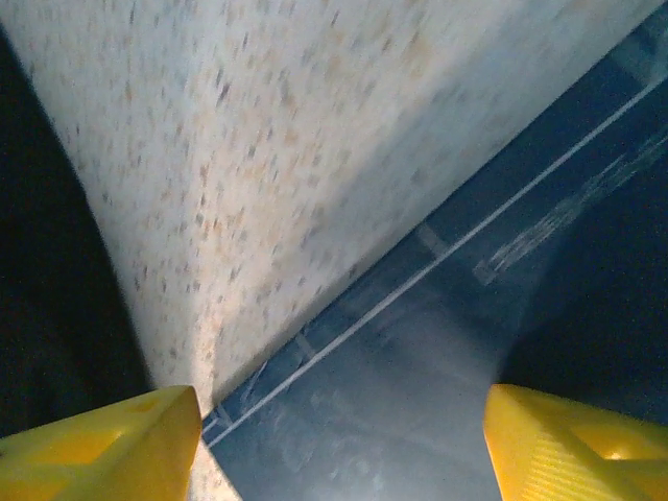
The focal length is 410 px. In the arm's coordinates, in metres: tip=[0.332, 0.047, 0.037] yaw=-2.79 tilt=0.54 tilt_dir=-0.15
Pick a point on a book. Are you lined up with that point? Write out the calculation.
Book: at (418, 366)
Spot straight below the gripper: (381, 363)
Gap right in the picture ≈ 0.010 m
Gap up in the picture ≈ 0.002 m
Picture right, in the arm's axes = (cos(yaw), sin(yaw)) = (cos(-2.79), sin(-2.79)) = (-0.939, -0.344)
Picture up, in the arm's axes = (-sin(yaw), cos(yaw)) = (0.344, -0.939)
Move = gap right × picture right + gap up × picture up = 0.010 × (-0.939, -0.344) + 0.002 × (0.344, -0.939) = (-0.009, -0.005) m
Target = tip + move = (0.332, 0.047) + (-0.009, -0.005) = (0.323, 0.042) m
Length of the move = √((-0.009)² + (-0.005)²) = 0.010 m
Lined up (within 0.02 m)? 0.010 < 0.02, so yes
